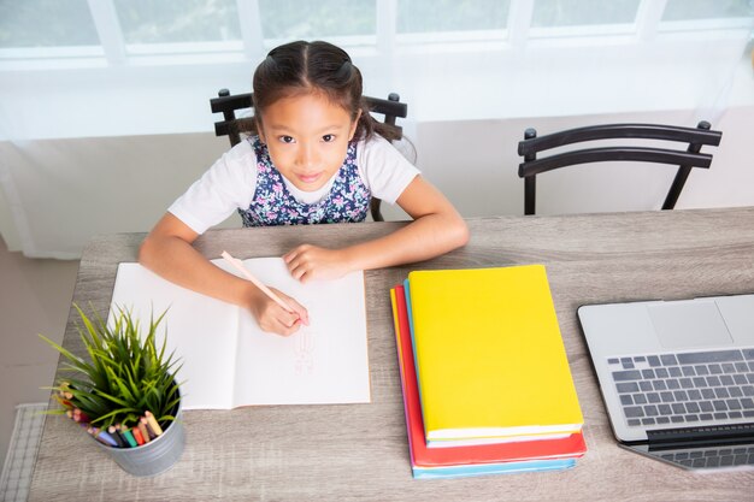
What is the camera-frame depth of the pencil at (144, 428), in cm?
69.7
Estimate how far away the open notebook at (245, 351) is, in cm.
88.1
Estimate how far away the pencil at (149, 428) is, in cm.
70.0
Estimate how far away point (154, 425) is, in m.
0.695
